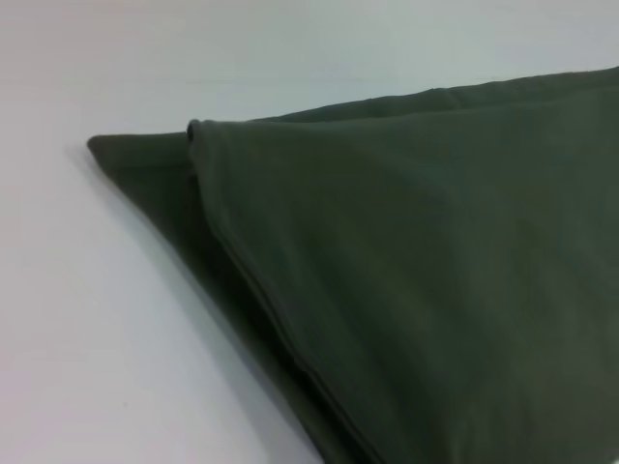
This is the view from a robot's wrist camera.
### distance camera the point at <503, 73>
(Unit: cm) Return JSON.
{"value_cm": 45}

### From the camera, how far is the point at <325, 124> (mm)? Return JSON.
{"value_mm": 322}

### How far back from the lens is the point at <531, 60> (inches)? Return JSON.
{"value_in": 19}

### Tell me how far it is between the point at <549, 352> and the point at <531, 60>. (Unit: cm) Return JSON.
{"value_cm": 32}

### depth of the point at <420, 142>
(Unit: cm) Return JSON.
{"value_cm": 34}

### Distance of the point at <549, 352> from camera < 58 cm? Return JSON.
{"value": true}

